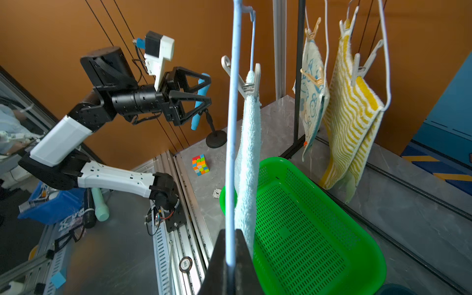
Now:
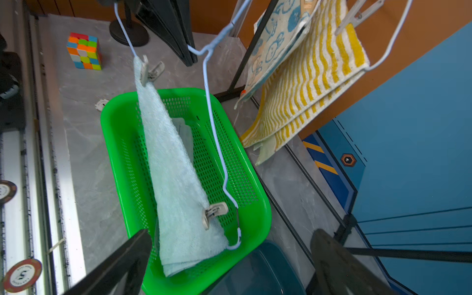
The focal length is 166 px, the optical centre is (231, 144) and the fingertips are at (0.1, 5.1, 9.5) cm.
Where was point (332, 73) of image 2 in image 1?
[361, 118]
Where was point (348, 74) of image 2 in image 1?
[372, 116]
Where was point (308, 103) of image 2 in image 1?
[358, 142]
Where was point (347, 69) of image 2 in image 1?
[368, 113]
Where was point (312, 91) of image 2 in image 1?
[355, 133]
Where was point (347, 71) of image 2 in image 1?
[370, 115]
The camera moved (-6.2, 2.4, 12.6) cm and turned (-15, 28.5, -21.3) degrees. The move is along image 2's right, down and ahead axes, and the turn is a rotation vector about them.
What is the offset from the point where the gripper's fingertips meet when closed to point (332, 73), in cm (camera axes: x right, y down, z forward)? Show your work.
In image 1: (361, 118)
Lens distortion: small
With the camera's turn undone = (361, 118) rotated by (15, -28.5, 21.3) degrees = (270, 110)
Parallax in x = 270 − 332 = -62 px
Pixels from centre = 270 − 231 = 39 px
Depth = (focal length × move right − pixels from centre × move ahead) ÷ parallax = (166 × (-6.2) − 39 × 12.6) ÷ (-62) = (-1029.2 − 491.4) ÷ (-62) = -1520.6 ÷ (-62) = 24.5 cm
Right of the camera ≈ 15.0 cm
Down from the camera ≈ -9.7 cm
Offset = (right, down, depth) − fingertips = (15.0, -9.7, 24.5) − (0.1, 5.1, 9.5) = (14.9, -14.8, 15.0) cm
If I closed now, would that point be between the fingertips? no
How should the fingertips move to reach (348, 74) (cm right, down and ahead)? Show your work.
In image 1: (372, 116)
Lens distortion: small
With the camera's turn undone = (372, 116) rotated by (15, -28.5, 21.3) degrees = (277, 112)
Parallax in x = 277 − 348 = -71 px
Pixels from centre = 277 − 231 = 46 px
Depth = (focal length × move right − pixels from centre × move ahead) ÷ parallax = (166 × (-6.2) − 46 × 12.6) ÷ (-71) = (-1029.2 − 579.6) ÷ (-71) = -1608.8 ÷ (-71) = 22.7 cm
Right of the camera ≈ 16.2 cm
Down from the camera ≈ -8.9 cm
Offset = (right, down, depth) − fingertips = (16.2, -8.9, 22.7) − (0.1, 5.1, 9.5) = (16.1, -14.0, 13.2) cm
If I closed now, would that point be between the fingertips? no
